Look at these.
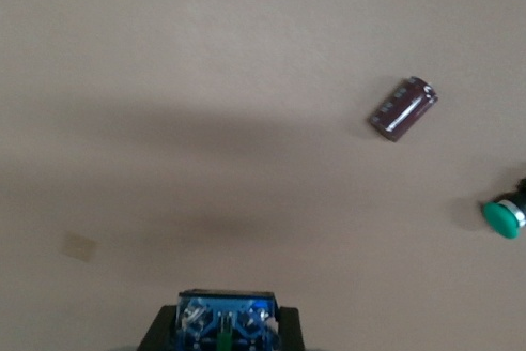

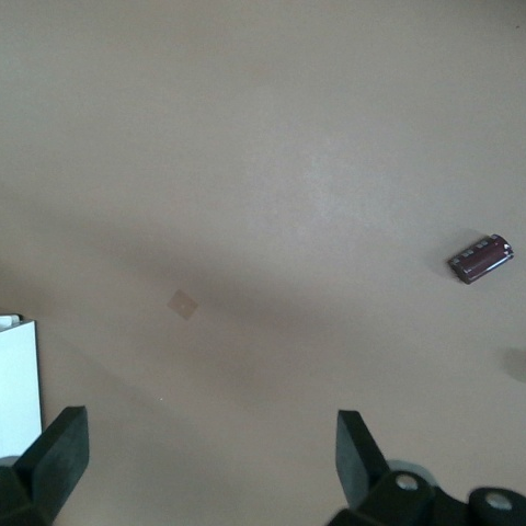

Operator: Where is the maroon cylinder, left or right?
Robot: right
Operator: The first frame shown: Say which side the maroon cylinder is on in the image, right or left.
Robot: right
